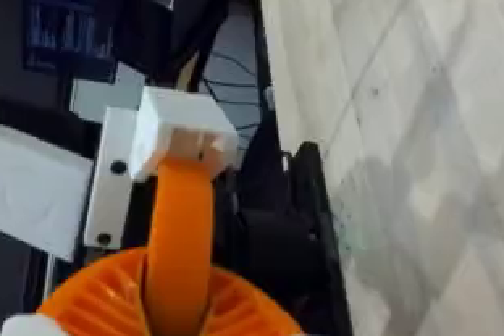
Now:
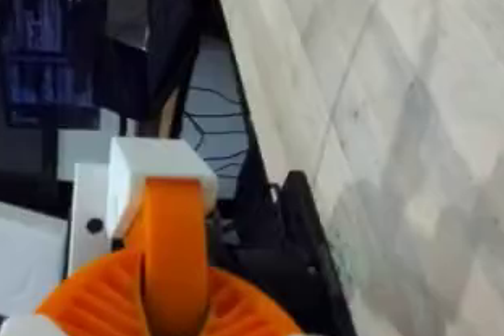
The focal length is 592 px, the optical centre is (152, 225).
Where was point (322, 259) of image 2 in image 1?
[323, 227]
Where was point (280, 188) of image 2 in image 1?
[292, 156]
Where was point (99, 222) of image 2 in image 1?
[123, 164]
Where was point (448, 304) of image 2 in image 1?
[435, 281]
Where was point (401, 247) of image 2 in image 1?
[401, 224]
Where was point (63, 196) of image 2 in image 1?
[90, 136]
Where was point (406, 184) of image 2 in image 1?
[414, 165]
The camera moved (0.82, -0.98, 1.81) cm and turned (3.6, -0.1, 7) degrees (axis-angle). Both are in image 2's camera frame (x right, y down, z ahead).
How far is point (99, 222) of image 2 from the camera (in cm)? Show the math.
Same point in image 1: (123, 164)
Lens distortion: small
Without the rotation = (123, 164) rotated by (-3.6, 0.1, -7) degrees = (119, 205)
Shift in x = 119 - 99 = 20 px
Pixels from centre = 119 - 152 = -33 px
Depth = (focal length * move right - pixels from centre * move ahead) / shift = (592 * 0.82 - (-33) * 1.81) / 20 = (485.44 - (-59.73)) / 20 = 545.17 / 20 = 27.3 cm
